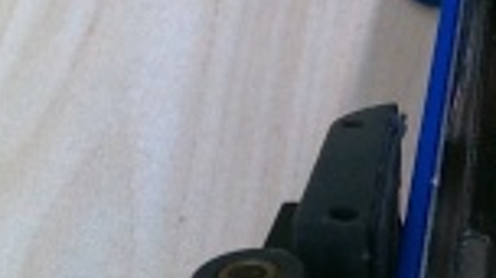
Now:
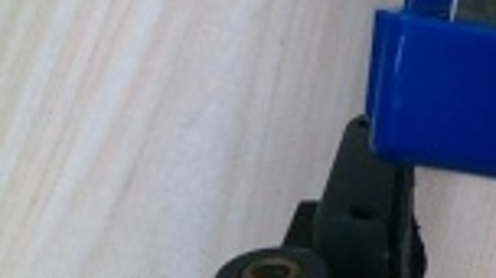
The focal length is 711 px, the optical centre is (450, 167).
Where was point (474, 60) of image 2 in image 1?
moved
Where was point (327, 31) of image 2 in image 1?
out of view
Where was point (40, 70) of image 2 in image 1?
out of view
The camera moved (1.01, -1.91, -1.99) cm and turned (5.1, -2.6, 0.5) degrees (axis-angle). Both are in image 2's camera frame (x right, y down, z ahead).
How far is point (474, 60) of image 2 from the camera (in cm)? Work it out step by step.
Same point in image 1: it moved, so can't triangulate
Depth ≈ 7.9 cm
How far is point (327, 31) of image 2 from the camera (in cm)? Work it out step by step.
Same point in image 1: out of view, so can't triangulate
Depth ≈ 18.9 cm
